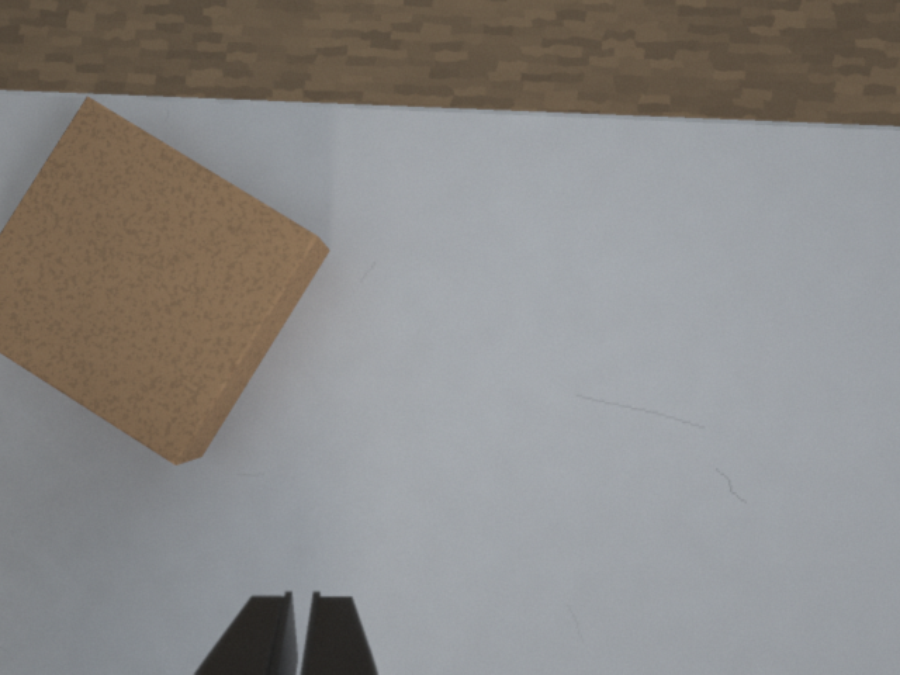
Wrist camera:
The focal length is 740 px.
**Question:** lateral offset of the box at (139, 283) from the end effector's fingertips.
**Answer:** Around 2 in left.

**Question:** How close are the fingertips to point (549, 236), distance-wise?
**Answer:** Close to 5 in.

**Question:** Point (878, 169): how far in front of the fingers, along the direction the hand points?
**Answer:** 5 in or so.

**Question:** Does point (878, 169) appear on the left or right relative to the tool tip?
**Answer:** Looks like right.

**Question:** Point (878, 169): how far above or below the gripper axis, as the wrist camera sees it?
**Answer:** 2 in up in the tool frame.

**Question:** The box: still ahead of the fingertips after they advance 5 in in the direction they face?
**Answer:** no

